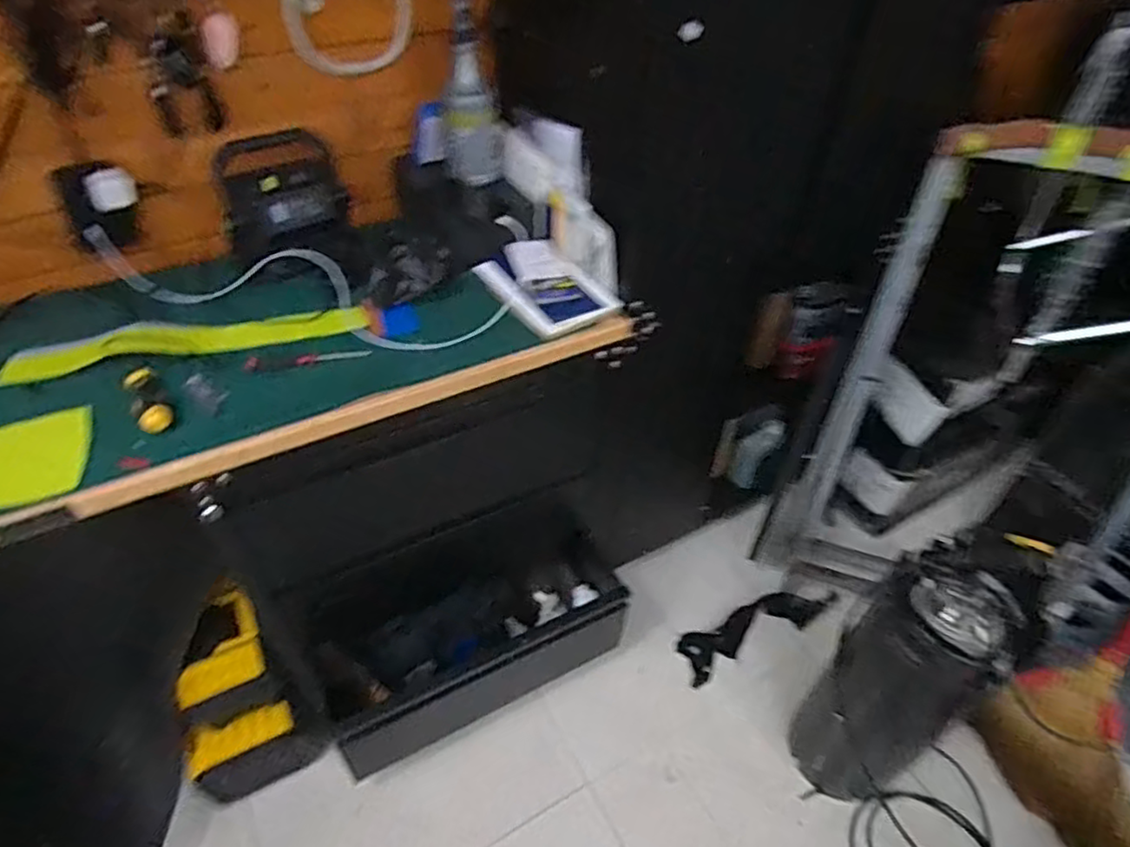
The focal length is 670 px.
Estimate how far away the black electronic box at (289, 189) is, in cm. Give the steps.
Edges: (224, 222), (348, 192)
Actual span ≈ 20.1 cm
Apparent span = √((348 - 224)² + (222 - 192)²) = 128 px
Distance = focal length · actual span / apparent span = 670 · 20.1 / 128 = 105.2 cm
